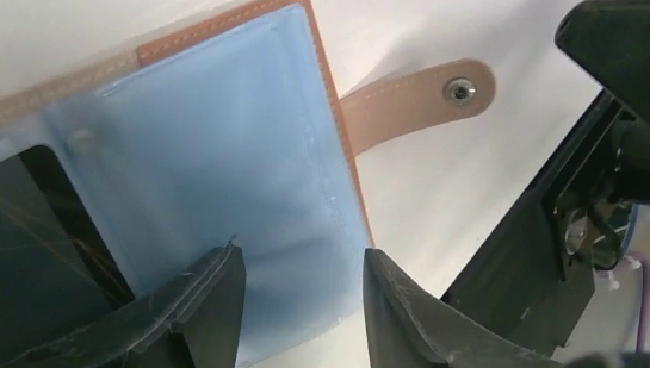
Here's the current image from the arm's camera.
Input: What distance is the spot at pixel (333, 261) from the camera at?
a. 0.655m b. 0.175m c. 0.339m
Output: b. 0.175m
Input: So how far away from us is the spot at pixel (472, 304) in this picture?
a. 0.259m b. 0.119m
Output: a. 0.259m
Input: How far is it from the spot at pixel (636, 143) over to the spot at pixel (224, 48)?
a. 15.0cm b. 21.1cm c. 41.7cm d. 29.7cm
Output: d. 29.7cm
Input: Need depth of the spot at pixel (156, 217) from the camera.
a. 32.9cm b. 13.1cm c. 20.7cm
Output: b. 13.1cm
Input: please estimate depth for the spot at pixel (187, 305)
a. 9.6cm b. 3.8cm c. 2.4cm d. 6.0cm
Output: a. 9.6cm
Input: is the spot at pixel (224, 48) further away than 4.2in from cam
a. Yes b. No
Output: a. Yes
